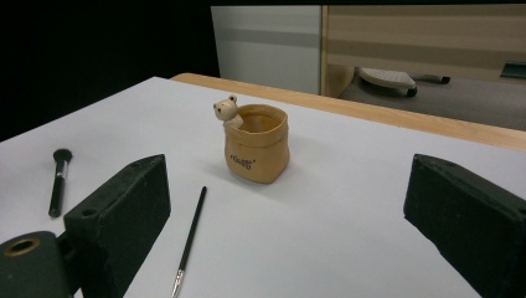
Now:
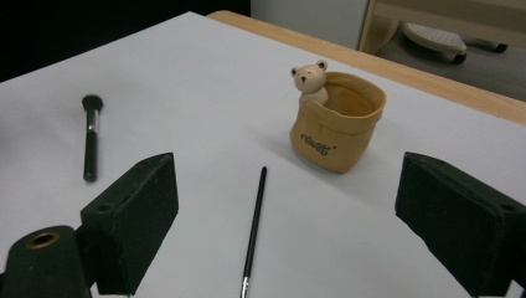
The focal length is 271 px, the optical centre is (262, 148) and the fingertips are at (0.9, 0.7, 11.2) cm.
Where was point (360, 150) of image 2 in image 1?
[278, 162]
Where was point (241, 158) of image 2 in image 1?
[186, 183]
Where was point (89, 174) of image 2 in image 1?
[54, 210]
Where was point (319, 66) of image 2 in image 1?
[230, 99]
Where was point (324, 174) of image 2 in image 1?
[254, 186]
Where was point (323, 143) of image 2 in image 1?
[245, 159]
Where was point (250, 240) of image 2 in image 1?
[187, 243]
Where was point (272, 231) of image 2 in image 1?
[206, 235]
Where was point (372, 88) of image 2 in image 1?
[279, 112]
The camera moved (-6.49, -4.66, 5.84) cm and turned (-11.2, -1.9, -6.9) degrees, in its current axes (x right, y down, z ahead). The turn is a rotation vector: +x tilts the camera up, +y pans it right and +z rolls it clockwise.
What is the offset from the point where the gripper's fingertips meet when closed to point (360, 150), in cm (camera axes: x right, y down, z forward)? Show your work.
In image 1: (278, 162)
Lens distortion: small
Without the rotation = (278, 162) rotated by (11.2, 1.9, 6.9) degrees = (289, 111)
Disparity in x = 289 - 360 = -71 px
Pixels from centre = 289 - 262 = 27 px
Depth = (focal length * move right - pixels from centre * move ahead) / disparity = (271 * (-6.49) - 27 * 5.84) / (-71) = (-1758.79 - 157.68) / (-71) = -1916.47 / (-71) = 27.0 cm
Right of the camera = (x - centre x) * depth / focal length = (360 - 262) * 27.0 / 271 = 9.8 cm
Down from the camera = (y - centre y) * depth / focal length = (150 - 148) * 27.0 / 271 = 0.2 cm
Offset = (right, down, depth) - fingertips = (9.8, 0.2, 27.0) - (0.9, 0.7, 11.2) = (8.9, -0.5, 15.8) cm
Is that point where the fingertips would close? no
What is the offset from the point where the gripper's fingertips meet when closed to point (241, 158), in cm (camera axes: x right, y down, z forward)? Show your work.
In image 1: (186, 183)
Lens distortion: small
Without the rotation = (186, 183) rotated by (11.2, 1.9, 6.9) degrees = (195, 121)
Disparity in x = 195 - 241 = -46 px
Pixels from centre = 195 - 262 = -67 px
Depth = (focal length * move right - pixels from centre * move ahead) / disparity = (271 * (-6.49) - (-67) * 5.84) / (-46) = (-1758.79 - (-391.28)) / (-46) = -1367.51 / (-46) = 29.7 cm
Right of the camera = (x - centre x) * depth / focal length = (241 - 262) * 29.7 / 271 = -2.3 cm
Down from the camera = (y - centre y) * depth / focal length = (158 - 148) * 29.7 / 271 = 1.1 cm
Offset = (right, down, depth) - fingertips = (-2.3, 1.1, 29.7) - (0.9, 0.7, 11.2) = (-3.2, 0.4, 18.5) cm
Is that point where the fingertips would close? no
